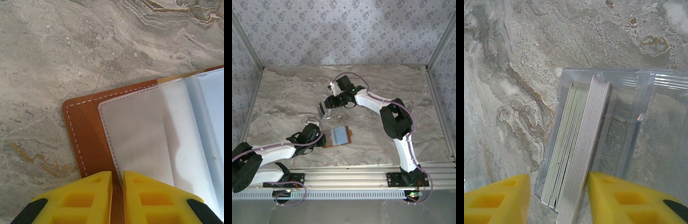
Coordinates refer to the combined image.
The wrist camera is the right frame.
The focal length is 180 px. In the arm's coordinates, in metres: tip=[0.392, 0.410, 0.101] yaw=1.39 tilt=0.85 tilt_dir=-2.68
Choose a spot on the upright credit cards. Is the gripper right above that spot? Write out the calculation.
Upright credit cards: at (577, 140)
Where the gripper would land: (568, 178)
Offset right in the image ≈ 0.007 m
Offset up in the image ≈ 0.021 m
Image right, in the arm's axes = (cos(yaw), sin(yaw)) = (cos(1.39), sin(1.39)) = (0.180, 0.984)
Image up, in the arm's axes = (-sin(yaw), cos(yaw)) = (-0.984, 0.180)
Move = offset right × image right + offset up × image up = 0.007 × (0.180, 0.984) + 0.021 × (-0.984, 0.180) = (-0.019, 0.011) m
Goal = tip + move = (0.392, 0.410) + (-0.019, 0.011) = (0.373, 0.421) m
Length of the move = √((-0.019)² + 0.011²) = 0.022 m
Lined up (within 0.02 m)? 0.022 ≥ 0.02, so no
